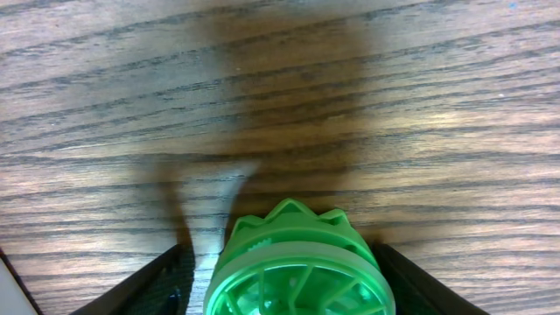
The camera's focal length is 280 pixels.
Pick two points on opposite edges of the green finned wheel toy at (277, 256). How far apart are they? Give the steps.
Actual size ≈ 4.2 cm
Opposite edges: (220, 256), (374, 256)
Apparent size = 374 - 220 = 154 px
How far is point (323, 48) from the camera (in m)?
0.071
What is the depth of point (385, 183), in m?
0.086
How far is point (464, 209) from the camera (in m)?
0.090
